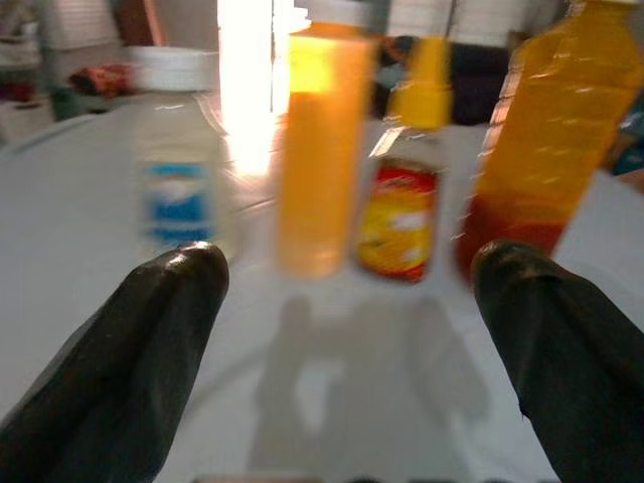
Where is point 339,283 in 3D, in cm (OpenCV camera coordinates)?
(1.0, 2.8, 27.0)

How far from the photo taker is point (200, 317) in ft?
0.275

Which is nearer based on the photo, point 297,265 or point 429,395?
point 429,395

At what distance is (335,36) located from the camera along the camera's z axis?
0.668ft

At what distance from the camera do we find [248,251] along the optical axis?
29.6 cm

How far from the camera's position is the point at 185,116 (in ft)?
0.720

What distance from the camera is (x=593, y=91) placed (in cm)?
20.3

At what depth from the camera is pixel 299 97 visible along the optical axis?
212 millimetres

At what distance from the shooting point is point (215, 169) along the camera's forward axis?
246 millimetres

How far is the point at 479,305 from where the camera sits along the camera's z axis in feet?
0.321

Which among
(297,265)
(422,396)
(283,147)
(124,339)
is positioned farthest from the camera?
(297,265)

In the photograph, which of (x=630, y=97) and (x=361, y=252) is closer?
(x=630, y=97)

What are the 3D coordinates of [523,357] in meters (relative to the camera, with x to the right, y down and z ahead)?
(0.037, 0.022, 0.077)

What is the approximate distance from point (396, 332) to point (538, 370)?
164mm

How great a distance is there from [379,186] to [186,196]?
0.368ft

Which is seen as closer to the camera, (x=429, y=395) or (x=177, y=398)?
(x=177, y=398)

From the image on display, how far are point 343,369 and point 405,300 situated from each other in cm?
7.3

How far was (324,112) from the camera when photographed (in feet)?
0.711

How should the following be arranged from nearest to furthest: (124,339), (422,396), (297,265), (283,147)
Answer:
(124,339)
(422,396)
(283,147)
(297,265)

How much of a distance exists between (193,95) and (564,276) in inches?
8.07

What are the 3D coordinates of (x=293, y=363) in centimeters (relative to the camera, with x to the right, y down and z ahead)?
(-1.6, 6.2, 20.7)

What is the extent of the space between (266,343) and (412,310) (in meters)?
0.092
